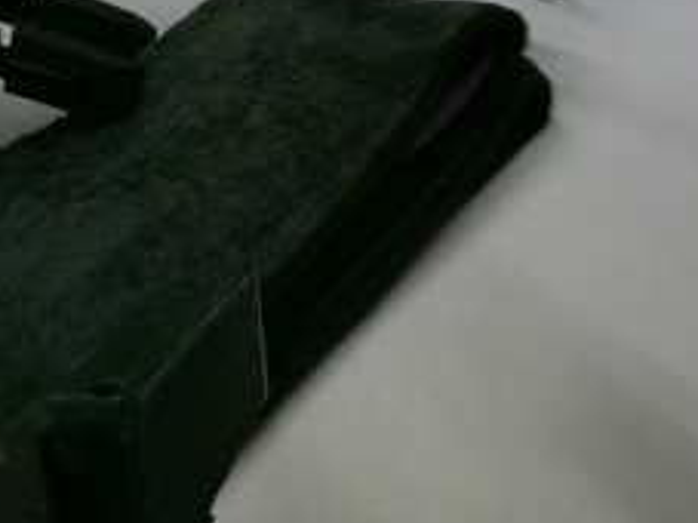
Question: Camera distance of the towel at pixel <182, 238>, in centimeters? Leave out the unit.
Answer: 19.4

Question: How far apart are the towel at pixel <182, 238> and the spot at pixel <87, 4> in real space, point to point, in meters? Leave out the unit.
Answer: 0.122

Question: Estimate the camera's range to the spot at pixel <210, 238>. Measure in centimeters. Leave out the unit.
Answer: 19.0

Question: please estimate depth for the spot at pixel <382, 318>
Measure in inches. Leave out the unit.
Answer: 7.0

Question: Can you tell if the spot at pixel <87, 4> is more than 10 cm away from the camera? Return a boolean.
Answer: true

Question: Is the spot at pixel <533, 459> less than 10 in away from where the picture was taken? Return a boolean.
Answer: true

